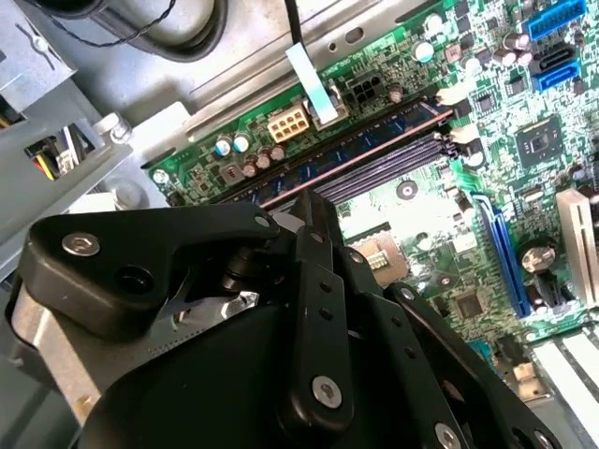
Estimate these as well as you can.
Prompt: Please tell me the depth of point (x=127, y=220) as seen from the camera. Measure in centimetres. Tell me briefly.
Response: I'd say 8.2 cm.

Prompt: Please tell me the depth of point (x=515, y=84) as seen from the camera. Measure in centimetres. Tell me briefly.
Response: I'd say 18.0 cm.

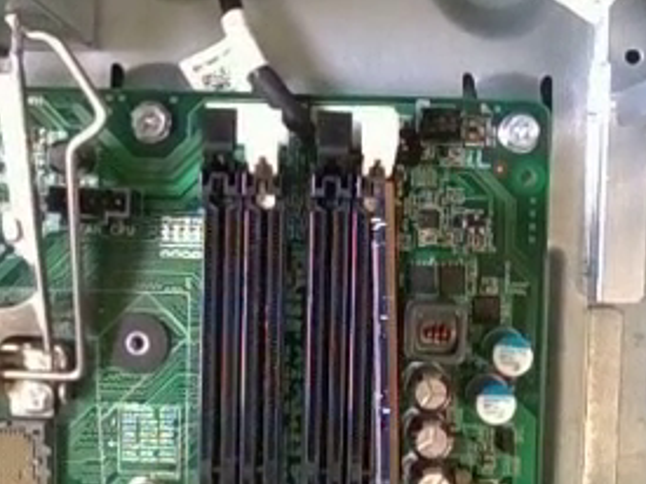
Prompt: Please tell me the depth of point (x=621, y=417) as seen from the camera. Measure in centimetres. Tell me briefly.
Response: I'd say 20.0 cm.

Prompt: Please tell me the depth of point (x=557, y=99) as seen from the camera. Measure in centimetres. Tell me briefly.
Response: I'd say 19.4 cm.

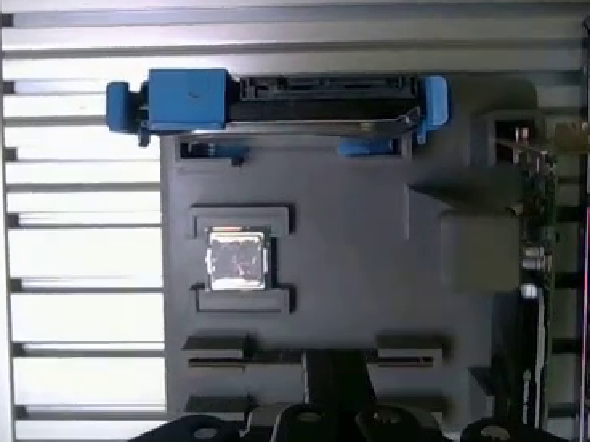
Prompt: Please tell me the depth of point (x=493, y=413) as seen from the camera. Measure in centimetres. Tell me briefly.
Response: I'd say 34.5 cm.

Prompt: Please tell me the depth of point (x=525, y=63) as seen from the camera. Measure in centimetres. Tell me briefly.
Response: I'd say 35.9 cm.

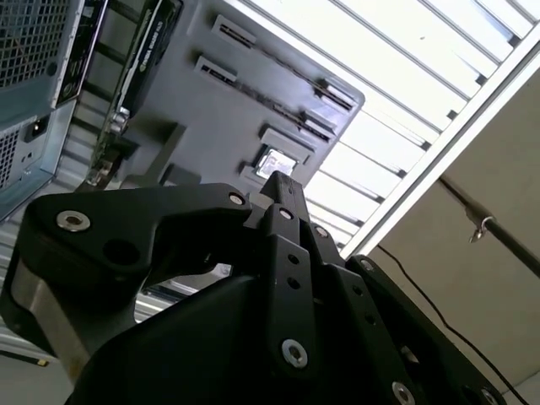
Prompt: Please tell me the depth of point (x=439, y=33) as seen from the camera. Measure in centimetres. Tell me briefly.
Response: I'd say 30.6 cm.

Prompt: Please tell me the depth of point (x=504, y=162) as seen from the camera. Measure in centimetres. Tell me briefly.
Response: I'd say 124.4 cm.

